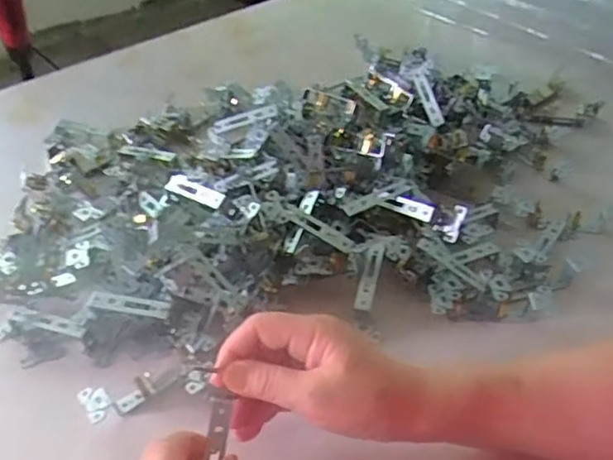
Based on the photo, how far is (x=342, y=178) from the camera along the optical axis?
0.61 metres

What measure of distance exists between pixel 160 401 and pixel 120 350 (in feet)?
0.20

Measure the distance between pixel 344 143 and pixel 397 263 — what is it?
0.532 feet

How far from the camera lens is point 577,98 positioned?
0.77 m

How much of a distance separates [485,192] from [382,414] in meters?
0.34

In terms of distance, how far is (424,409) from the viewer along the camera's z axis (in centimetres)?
38.5

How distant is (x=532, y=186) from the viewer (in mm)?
664

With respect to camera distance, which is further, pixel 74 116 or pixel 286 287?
pixel 74 116

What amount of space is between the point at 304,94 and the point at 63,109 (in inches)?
16.50

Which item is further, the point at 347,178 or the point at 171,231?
the point at 347,178

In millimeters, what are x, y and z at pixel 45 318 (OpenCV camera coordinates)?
(-217, 74, 512)

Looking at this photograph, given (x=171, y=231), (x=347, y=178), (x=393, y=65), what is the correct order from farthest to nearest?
1. (x=393, y=65)
2. (x=347, y=178)
3. (x=171, y=231)

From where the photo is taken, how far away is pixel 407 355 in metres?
0.53

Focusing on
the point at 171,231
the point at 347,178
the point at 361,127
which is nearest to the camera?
the point at 171,231

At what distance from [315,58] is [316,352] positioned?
0.61m

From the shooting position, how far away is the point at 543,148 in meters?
0.70

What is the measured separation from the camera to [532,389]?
1.321 feet

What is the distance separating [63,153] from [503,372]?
1.737ft

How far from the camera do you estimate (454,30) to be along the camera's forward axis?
1043 mm

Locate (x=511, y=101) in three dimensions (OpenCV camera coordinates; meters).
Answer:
(0.256, -0.161, 0.770)

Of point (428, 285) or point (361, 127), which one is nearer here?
point (428, 285)

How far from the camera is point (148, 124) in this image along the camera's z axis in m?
0.73

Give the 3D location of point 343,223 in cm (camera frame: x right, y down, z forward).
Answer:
(3.5, -0.6, 57.8)
